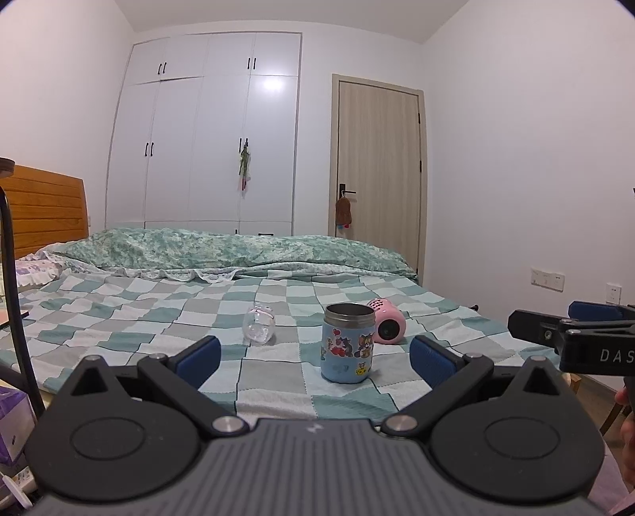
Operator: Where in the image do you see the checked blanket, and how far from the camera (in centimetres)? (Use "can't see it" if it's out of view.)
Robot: (118, 317), 59 centimeters
